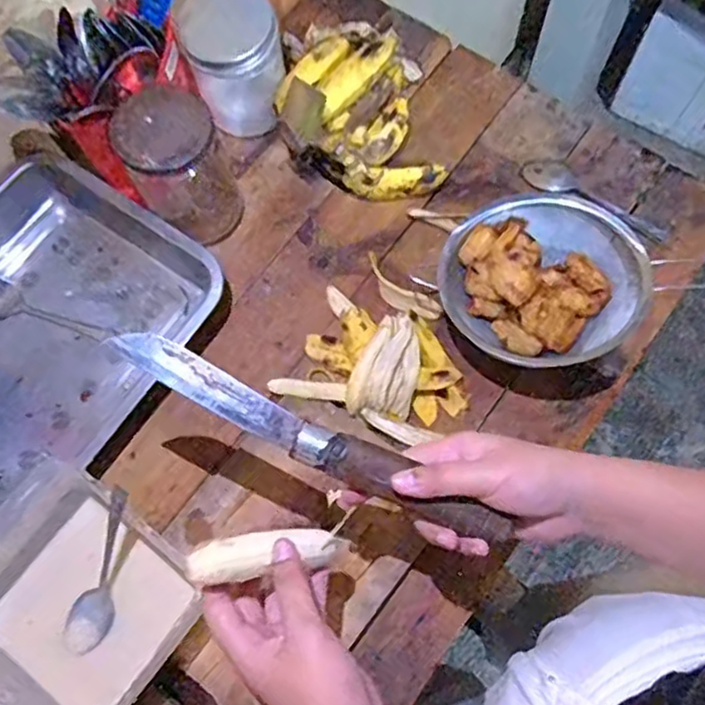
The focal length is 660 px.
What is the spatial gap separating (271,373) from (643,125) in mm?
1354

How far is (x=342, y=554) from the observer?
1.776ft

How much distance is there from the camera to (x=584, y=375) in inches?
23.70

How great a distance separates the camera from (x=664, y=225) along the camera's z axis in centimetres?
65.7

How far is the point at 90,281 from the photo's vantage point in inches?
25.89

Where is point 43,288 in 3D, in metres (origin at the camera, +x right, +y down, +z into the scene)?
(-0.297, -0.060, 0.657)

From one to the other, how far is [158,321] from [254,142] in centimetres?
22.2

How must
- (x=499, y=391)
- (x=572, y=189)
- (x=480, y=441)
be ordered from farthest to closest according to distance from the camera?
1. (x=572, y=189)
2. (x=499, y=391)
3. (x=480, y=441)

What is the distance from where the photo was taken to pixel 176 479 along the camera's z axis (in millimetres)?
592

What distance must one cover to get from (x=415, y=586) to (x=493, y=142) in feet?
1.49

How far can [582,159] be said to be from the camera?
2.221 ft

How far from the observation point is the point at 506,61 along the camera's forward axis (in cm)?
160.5

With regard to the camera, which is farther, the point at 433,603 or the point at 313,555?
the point at 433,603

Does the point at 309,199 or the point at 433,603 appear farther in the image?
the point at 309,199

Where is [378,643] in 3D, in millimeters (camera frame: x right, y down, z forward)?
(21, 236, 517)

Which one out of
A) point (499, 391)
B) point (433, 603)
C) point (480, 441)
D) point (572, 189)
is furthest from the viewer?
point (572, 189)

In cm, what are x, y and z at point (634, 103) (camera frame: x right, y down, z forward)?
(65.6, -57.6, 154.5)

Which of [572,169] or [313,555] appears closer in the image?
[313,555]

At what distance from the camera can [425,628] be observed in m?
0.53

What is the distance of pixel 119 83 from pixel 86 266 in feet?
0.56

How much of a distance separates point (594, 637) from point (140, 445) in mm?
412

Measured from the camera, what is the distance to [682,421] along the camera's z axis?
52.80 inches

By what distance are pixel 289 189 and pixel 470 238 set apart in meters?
0.20
